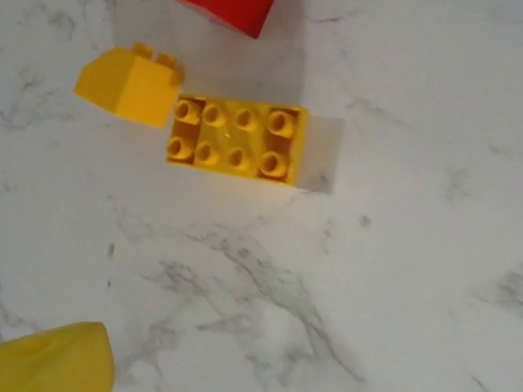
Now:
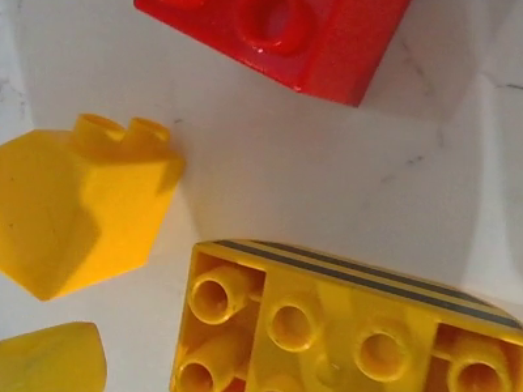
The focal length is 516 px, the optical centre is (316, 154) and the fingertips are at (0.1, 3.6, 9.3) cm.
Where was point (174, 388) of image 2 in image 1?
[168, 157]
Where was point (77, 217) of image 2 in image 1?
[129, 78]
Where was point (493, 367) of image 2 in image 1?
[283, 115]
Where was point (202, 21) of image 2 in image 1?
out of view
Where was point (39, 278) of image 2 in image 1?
[111, 104]
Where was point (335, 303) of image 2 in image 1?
[230, 105]
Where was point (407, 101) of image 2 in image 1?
[277, 34]
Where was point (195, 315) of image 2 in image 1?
[177, 123]
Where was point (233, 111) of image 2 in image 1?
[203, 48]
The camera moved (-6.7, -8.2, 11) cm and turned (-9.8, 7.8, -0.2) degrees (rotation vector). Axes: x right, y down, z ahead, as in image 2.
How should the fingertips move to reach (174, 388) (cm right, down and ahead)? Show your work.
In image 1: (168, 157)
Lens distortion: small
Without the rotation = (168, 157) rotated by (9.8, -7.8, 0.2) degrees = (86, 65)
Parallax in y = 65 − 388 = -323 px
Pixels from centre = 65 − 154 = -89 px
Depth = (focal length × move down − pixels from centre × move ahead) / parallax = (516 × (-8.2) − (-89) × 11) / (-323) = (-4231.2 − (-979)) / (-323) = -3252.2 / (-323) = 10.1 cm
Right of the camera = (x − centre x) × depth / focal length = (174 − 316) × 10.1 / 516 = -2.8 cm
Down from the camera = (y − centre y) × depth / focal length = (388 − 154) × 10.1 / 516 = 4.6 cm
From the fingertips = (right, down, depth) − fingertips = (-2.8, 4.6, 10.1) − (0.1, 3.6, 9.3) = (-2.9, 1.0, 0.8) cm
Between the fingers? maybe
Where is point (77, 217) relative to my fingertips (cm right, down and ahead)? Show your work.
In image 1: (129, 78)
Lens distortion: small
Without the rotation = (129, 78) rotated by (9.8, -7.8, 0.2) degrees = (35, -25)
Parallax in y = -25 − 217 = -242 px
Pixels from centre = -25 − 154 = -179 px
Depth = (focal length × move down − pixels from centre × move ahead) / parallax = (516 × (-8.2) − (-179) × 11) / (-242) = (-4231.2 − (-1969)) / (-242) = -2262.2 / (-242) = 9.3 cm
Right of the camera = (x − centre x) × depth / focal length = (77 − 316) × 9.3 / 516 = -4.3 cm
Down from the camera = (y − centre y) × depth / focal length = (217 − 154) × 9.3 / 516 = 1.1 cm
From the fingertips = (right, down, depth) − fingertips = (-4.3, 1.1, 9.3) − (0.1, 3.6, 9.3) = (-4.4, -2.5, 0.0) cm
Between the fingers? no
